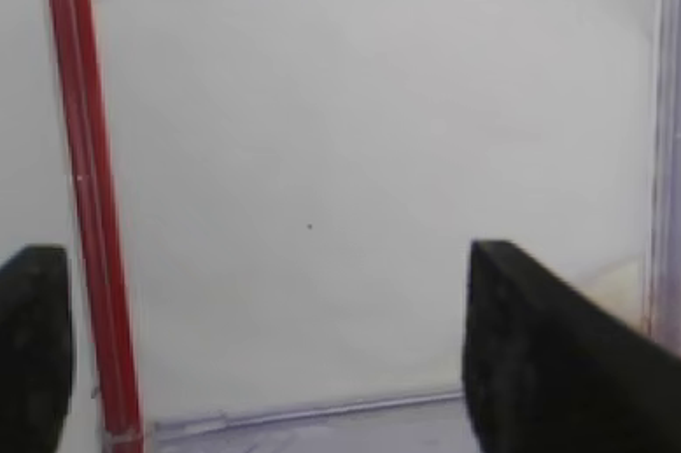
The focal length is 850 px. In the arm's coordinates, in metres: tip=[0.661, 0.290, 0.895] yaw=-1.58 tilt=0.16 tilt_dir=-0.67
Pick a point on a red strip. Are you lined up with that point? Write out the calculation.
Red strip: pixel (79, 165)
Going straight down, the gripper lands at: (223, 101)
Error right in the image: about -0.040 m
Error up in the image: about -0.017 m
Image right, in the arm's axes = (cos(yaw), sin(yaw)) = (cos(-1.58), sin(-1.58)) = (-0.009, -1.000)
Image up, in the arm's axes = (-sin(yaw), cos(yaw)) = (1.000, -0.009)
Move = error right * image right + error up * image up = -0.040 * (-0.009, -1.000) + (-0.017) * (1.000, -0.009) = (-0.017, 0.040) m
New position = tip + move = (0.661, 0.290) + (-0.017, 0.040) = (0.644, 0.330) m
Length of the move = sqrt((-0.017)^2 + 0.040^2) = 0.043 m
Lined up (within 0.02 m)? 0.043 >= 0.02, so no
